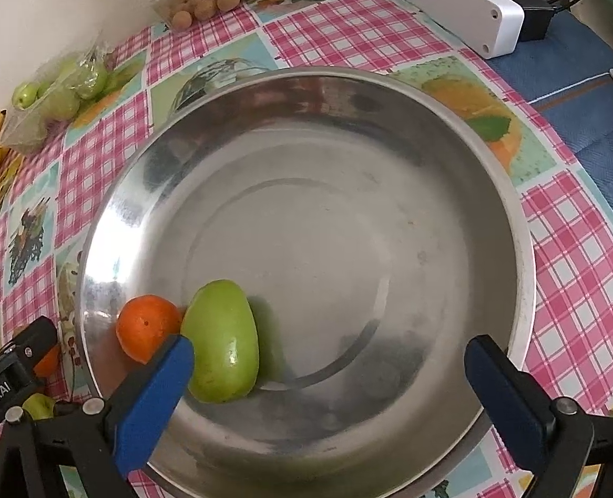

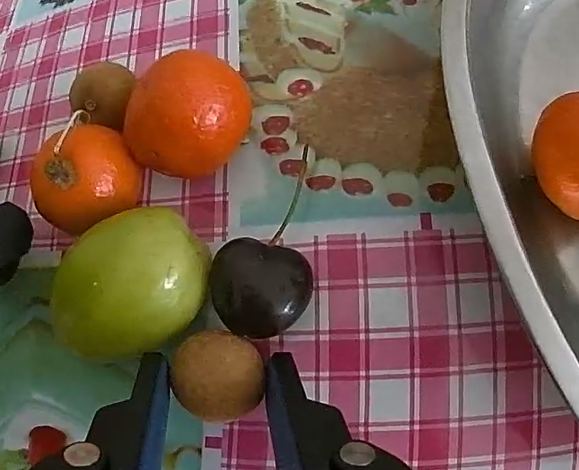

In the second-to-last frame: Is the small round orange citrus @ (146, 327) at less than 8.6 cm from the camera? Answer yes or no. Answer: no
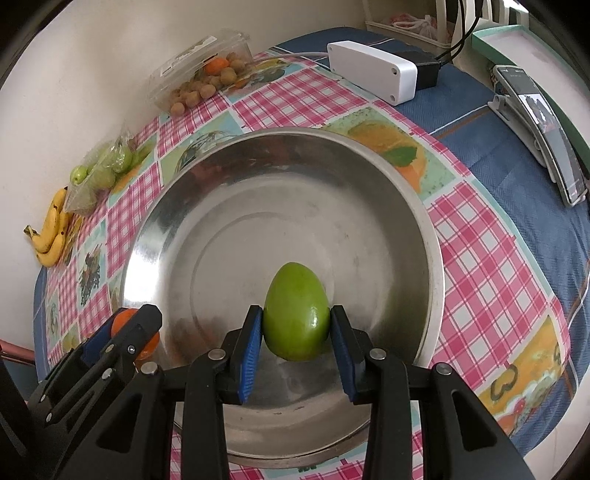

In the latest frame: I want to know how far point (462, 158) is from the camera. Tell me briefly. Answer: It's 14.1 cm away.
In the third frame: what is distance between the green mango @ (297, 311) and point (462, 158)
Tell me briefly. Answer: Estimated: 18.4 cm.
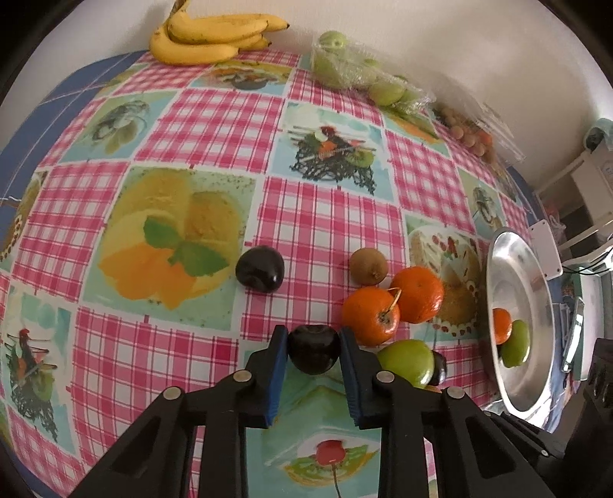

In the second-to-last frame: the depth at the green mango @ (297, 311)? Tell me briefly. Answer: I'd estimate 10.6 cm.
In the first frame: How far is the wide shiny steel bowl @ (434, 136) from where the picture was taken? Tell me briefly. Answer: Close to 14.4 cm.
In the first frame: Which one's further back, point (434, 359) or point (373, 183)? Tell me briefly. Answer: Point (373, 183), I'd say.
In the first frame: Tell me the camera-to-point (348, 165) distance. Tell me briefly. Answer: I'd estimate 17.5 cm.
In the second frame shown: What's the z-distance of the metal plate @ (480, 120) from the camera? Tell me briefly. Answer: Roughly 10.9 cm from the viewpoint.
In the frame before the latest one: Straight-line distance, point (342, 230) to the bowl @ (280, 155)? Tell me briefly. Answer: Approximately 7.8 cm.
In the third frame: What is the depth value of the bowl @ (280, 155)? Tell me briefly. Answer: About 16.7 cm from the camera.
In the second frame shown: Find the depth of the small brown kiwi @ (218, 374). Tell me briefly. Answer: 11.0 cm.
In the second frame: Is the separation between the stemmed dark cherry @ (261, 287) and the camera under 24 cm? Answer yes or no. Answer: yes
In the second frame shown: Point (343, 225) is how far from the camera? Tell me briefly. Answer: Estimated at 14.1 cm.
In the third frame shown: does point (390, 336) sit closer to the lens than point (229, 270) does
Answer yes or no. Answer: yes
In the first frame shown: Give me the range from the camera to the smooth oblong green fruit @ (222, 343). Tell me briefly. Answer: About 12.4 cm from the camera.
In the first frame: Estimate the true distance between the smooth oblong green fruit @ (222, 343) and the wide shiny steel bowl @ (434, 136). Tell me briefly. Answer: The distance is about 13.6 cm.
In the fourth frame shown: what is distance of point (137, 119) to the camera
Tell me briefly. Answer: It's about 15.8 cm away.
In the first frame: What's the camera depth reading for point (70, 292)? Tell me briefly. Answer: It's 20.0 cm away.
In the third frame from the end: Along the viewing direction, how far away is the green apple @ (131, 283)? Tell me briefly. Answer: Its depth is about 11.2 cm.
